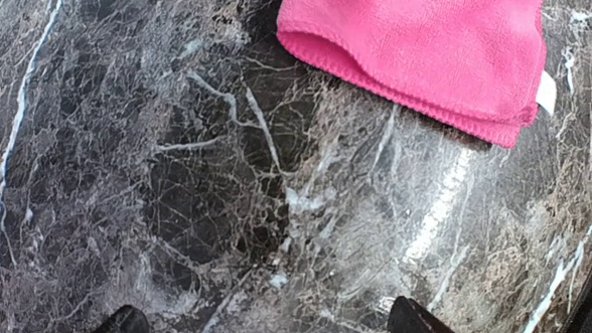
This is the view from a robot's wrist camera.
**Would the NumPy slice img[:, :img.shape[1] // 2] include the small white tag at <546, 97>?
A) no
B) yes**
A) no

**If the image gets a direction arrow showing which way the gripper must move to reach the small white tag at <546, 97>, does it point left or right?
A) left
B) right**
B) right

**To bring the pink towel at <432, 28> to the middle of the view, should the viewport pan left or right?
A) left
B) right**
B) right

